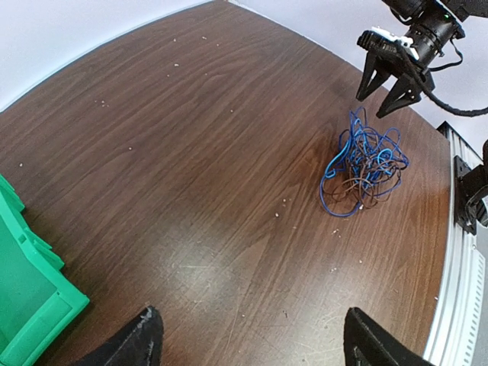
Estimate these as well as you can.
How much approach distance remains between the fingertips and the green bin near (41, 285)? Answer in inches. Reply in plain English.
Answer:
Something like 2.2 in.
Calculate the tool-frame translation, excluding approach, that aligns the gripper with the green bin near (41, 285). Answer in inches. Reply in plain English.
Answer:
Shift 7.7 in left and 2.6 in down.
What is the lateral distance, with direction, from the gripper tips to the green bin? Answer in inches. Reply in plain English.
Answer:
Looks like 7.7 in left.
